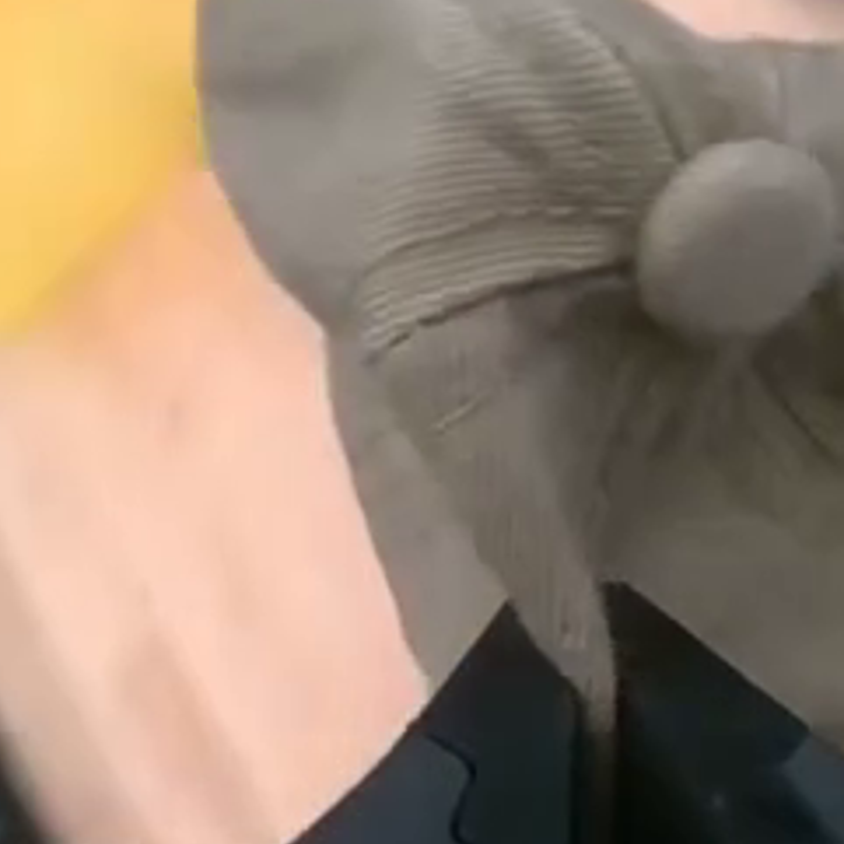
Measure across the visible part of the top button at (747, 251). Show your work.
Real size ≈ 1.7 cm
Endpoints: (673, 177), (799, 304)
Size in the image = sqrt((799 - 673)^2 + (304 - 177)^2) = 179 px
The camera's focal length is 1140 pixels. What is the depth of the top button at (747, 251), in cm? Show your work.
Distance from the camera = focal length * real size / size in the image = 1140 * 1.7 / 179 = 10.8 cm
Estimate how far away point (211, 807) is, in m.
0.455
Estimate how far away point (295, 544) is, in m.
0.453
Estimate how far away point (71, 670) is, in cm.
47.9
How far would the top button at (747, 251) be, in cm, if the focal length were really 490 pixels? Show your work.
Distance from the camera = focal length * real size / size in the image = 490 * 1.7 / 179 = 4.7 cm
